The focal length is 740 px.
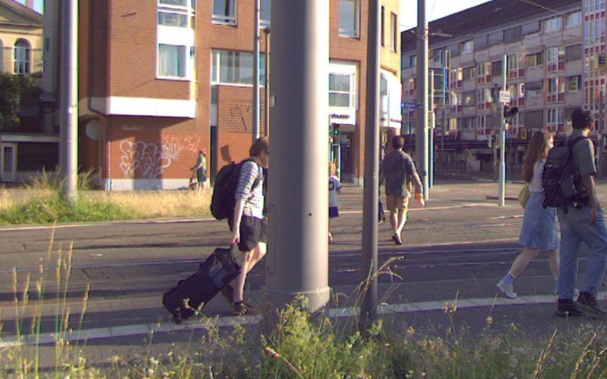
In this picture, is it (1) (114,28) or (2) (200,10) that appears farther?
(2) (200,10)

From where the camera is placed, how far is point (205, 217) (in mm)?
6588

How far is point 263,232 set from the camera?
4.50 meters

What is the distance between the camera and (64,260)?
10.1 metres

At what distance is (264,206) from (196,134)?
105ft

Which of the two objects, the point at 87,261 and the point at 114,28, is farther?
the point at 114,28

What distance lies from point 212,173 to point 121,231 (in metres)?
7.67

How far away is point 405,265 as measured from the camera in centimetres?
915

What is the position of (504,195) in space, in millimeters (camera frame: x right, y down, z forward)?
(2084, 65, 7472)

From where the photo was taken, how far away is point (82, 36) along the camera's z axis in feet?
112

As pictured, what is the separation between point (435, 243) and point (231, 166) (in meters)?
5.86

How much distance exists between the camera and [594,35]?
6502cm

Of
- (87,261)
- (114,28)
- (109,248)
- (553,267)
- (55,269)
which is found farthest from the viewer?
(114,28)

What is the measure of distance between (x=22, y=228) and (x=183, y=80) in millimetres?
21207

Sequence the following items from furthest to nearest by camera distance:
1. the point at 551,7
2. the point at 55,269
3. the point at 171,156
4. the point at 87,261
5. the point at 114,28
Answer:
the point at 551,7, the point at 171,156, the point at 114,28, the point at 87,261, the point at 55,269

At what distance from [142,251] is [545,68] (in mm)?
68485

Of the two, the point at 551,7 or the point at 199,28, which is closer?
the point at 199,28

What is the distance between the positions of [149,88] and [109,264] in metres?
25.5

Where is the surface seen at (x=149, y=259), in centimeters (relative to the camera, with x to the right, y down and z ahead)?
(-196, 86, 992)

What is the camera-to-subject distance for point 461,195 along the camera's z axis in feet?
80.5

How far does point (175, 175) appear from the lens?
35.7 meters

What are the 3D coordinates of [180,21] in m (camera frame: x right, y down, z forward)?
(-5.60, -7.49, 34.68)

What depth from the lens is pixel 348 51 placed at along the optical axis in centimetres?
3893
